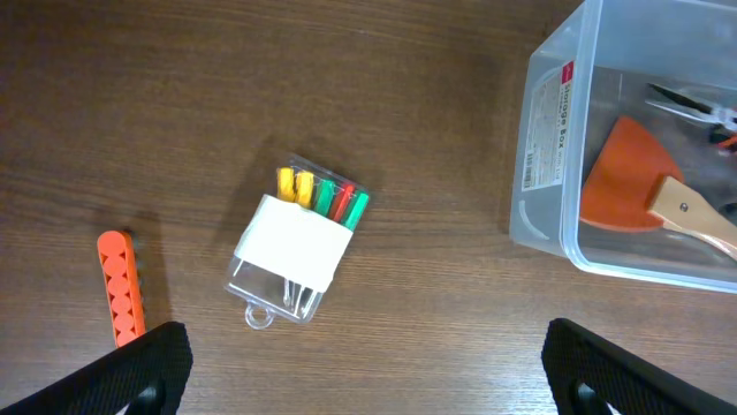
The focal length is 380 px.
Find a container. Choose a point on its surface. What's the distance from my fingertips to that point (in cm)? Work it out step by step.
Where the fingertips would meet: at (366, 341), depth ≈ 9.5 cm
Container: at (297, 234), depth ≈ 26.6 cm
Forward = object depth - fingertip depth = 26.6 - 9.5 = 17.1 cm
Right of the fingertips ≈ -5.0 cm
Down from the fingertips ≈ -1.5 cm
Distance = √(forward² + right² + down²) = √(17.1² + (-5.0)² + (-1.5)²) = 17.9 cm
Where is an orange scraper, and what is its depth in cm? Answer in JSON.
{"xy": [638, 200], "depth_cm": 31.0}
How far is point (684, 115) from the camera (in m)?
0.327
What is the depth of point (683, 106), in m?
0.327
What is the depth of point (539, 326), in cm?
31.1
